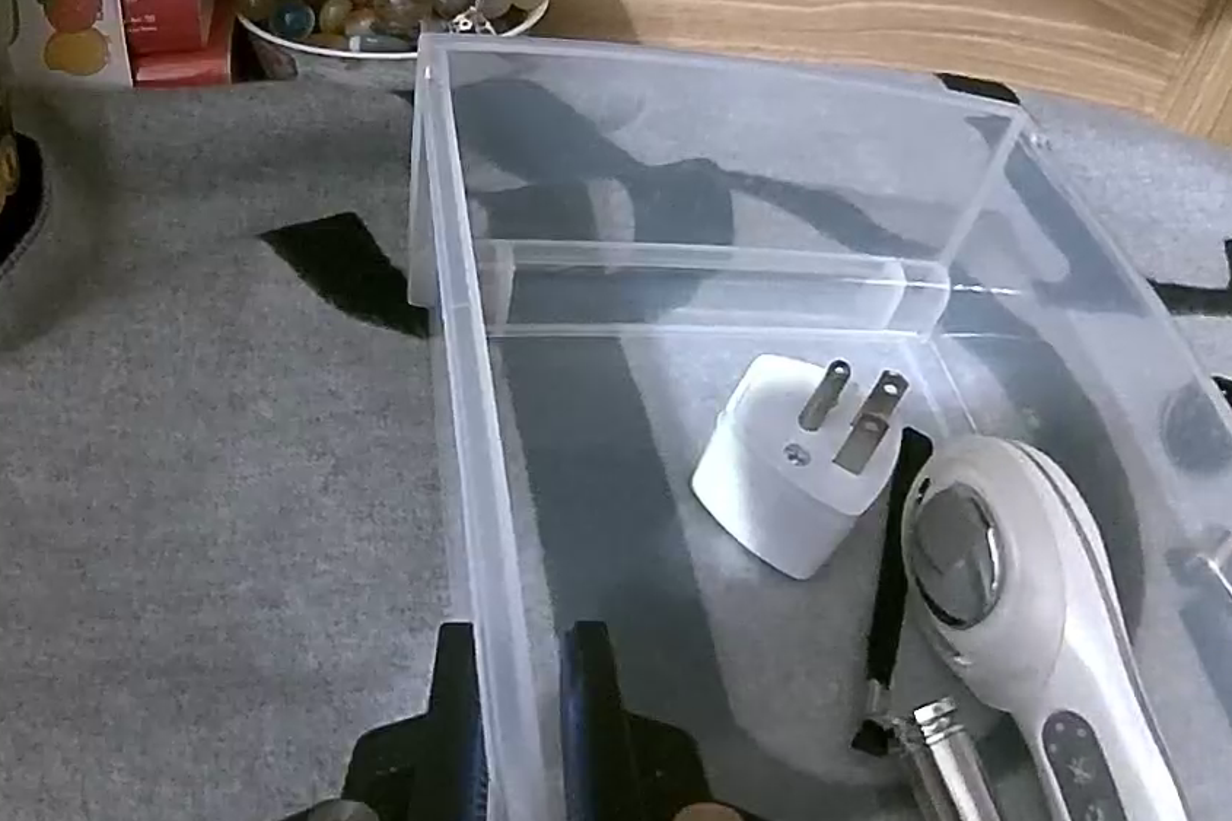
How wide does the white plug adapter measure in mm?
37 mm or so.
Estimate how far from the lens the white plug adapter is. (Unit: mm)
The camera is 178 mm from the white plug adapter.
